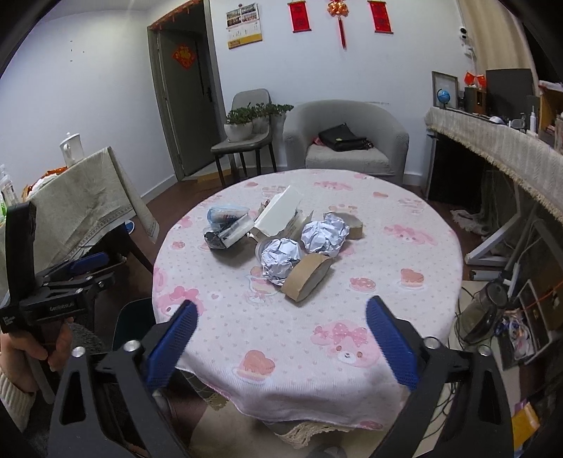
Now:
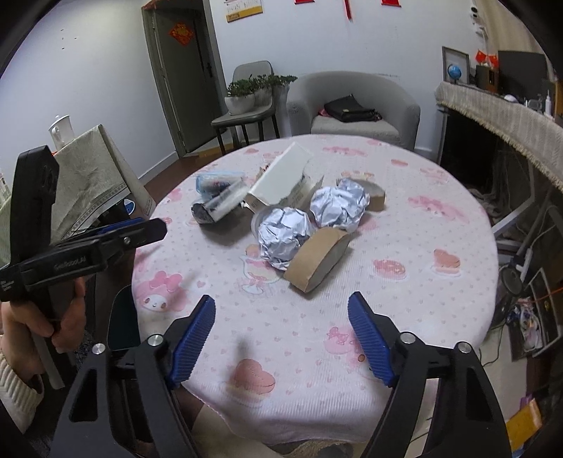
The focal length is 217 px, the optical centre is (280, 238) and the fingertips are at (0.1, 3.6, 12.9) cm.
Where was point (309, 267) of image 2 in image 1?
[300, 283]
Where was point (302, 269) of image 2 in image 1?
[294, 284]
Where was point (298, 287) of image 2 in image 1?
[291, 297]
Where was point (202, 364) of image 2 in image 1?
[218, 355]
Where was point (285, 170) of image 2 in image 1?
[282, 208]
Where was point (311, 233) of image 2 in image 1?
[301, 258]
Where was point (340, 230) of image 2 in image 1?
[324, 255]
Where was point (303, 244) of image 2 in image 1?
[295, 266]
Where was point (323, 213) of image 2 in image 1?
[311, 242]
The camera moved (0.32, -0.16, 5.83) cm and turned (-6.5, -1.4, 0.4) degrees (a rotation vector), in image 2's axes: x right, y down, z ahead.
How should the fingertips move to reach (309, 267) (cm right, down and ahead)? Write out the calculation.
Same point in image 1: (300, 283)
Lens distortion: small
Without the rotation = (300, 283) rotated by (6.5, 1.4, -0.4) degrees = (305, 258)
Shift in y = 258 − 267 = -9 px, too small to triangulate
Estimated depth ≈ 15.3 cm
Right of the camera = (x − centre x) × depth ÷ focal length = (309 − 280) × 15.3 ÷ 217 = 2.0 cm
Down from the camera = (y − centre y) × depth ÷ focal length = (267 − 238) × 15.3 ÷ 217 = 2.0 cm
Offset = (right, down, depth) − fingertips = (2.0, 2.0, 15.3) − (0.1, 3.6, 12.9) = (1.9, -1.6, 2.4) cm
Between the fingers? no
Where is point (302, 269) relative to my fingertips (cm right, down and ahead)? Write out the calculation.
Same point in image 1: (294, 284)
Lens distortion: small
Without the rotation = (294, 284) rotated by (6.5, 1.4, -0.4) degrees = (299, 259)
Shift in y = 259 − 269 = -10 px
Pixels from centre = 259 − 238 = 21 px
Depth = (focal length × move down − pixels from centre × move ahead) ÷ shift = (217 × (-0.16) − 21 × 5.83) ÷ (-10) = (-34.72 − 122.43) ÷ (-10) = -157.15 ÷ (-10) = 15.7 cm
Right of the camera = (x − centre x) × depth ÷ focal length = (302 − 280) × 15.7 ÷ 217 = 1.6 cm
Down from the camera = (y − centre y) × depth ÷ focal length = (269 − 238) × 15.7 ÷ 217 = 2.2 cm
Offset = (right, down, depth) − fingertips = (1.6, 2.2, 15.7) − (0.1, 3.6, 12.9) = (1.5, -1.4, 2.8) cm
Between the fingers? no
